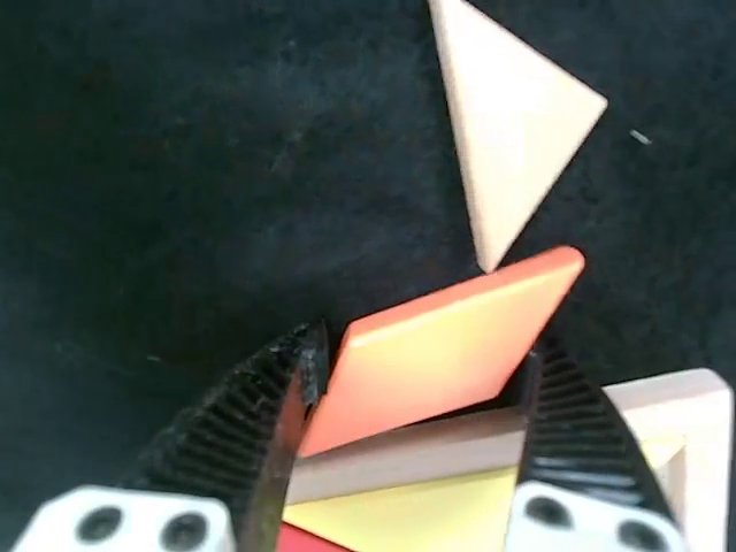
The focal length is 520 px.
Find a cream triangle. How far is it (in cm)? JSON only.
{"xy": [506, 128], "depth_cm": 9.2}
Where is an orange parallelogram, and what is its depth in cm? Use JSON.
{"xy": [449, 346], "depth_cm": 11.4}
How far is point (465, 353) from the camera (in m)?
0.115
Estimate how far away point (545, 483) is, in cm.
8.2
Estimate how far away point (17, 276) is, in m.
0.106
